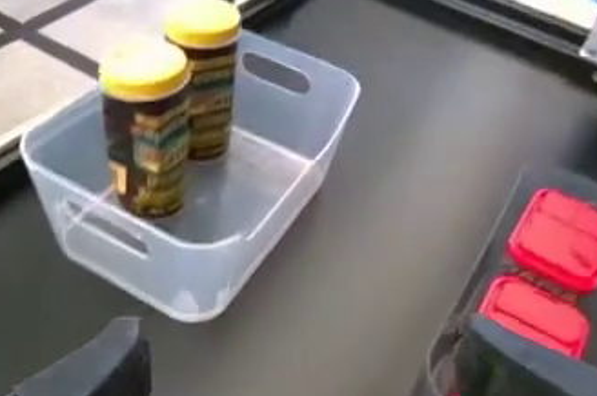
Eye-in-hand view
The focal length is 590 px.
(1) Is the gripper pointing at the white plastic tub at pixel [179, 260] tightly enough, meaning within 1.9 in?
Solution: no
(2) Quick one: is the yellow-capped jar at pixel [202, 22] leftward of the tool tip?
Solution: yes
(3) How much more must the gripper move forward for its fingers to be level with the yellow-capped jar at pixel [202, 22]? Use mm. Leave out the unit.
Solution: 303
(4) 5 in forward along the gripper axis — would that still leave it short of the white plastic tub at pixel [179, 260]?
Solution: yes
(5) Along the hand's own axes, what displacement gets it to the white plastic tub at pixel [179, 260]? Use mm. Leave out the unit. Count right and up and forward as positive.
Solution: [-46, -55, 187]
